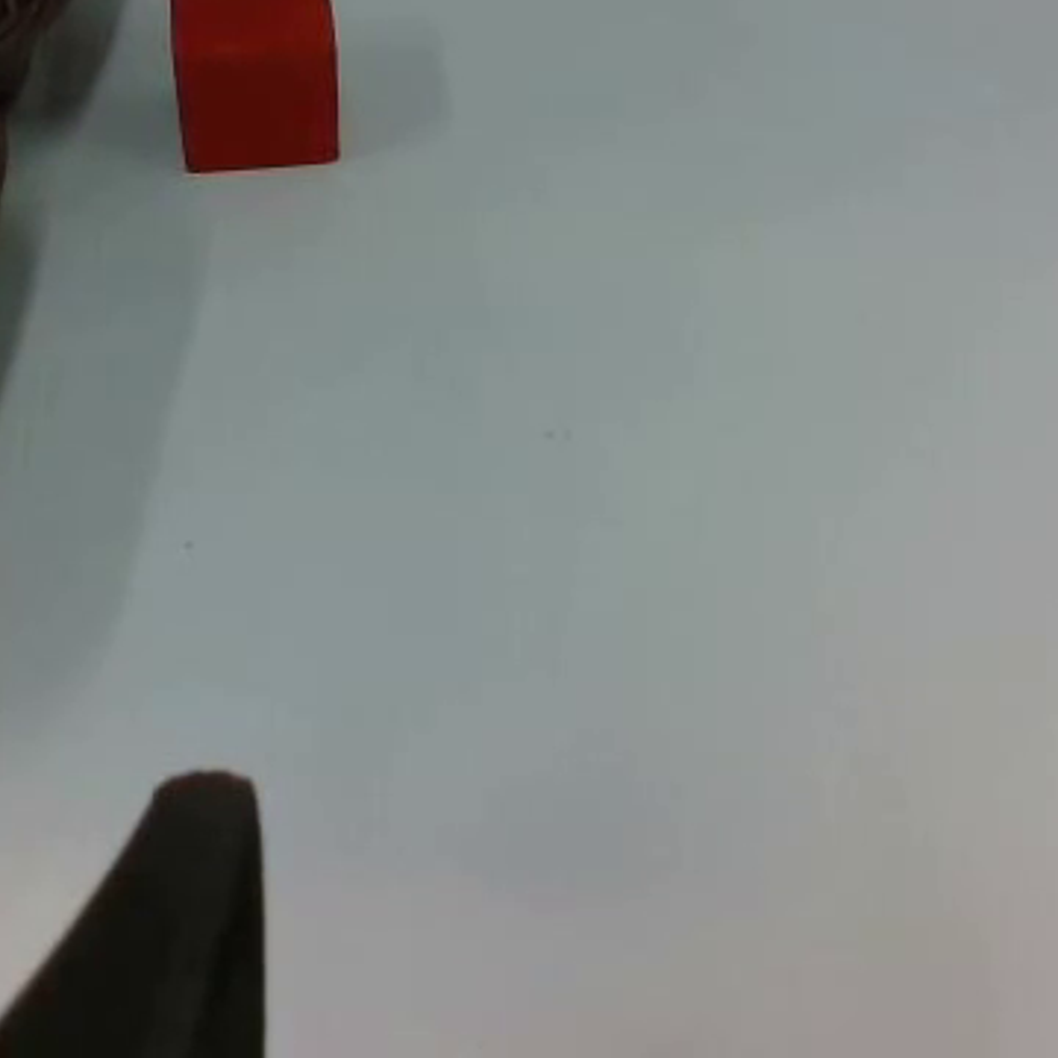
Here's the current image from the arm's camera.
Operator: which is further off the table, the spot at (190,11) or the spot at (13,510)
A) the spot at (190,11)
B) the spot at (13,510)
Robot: A) the spot at (190,11)
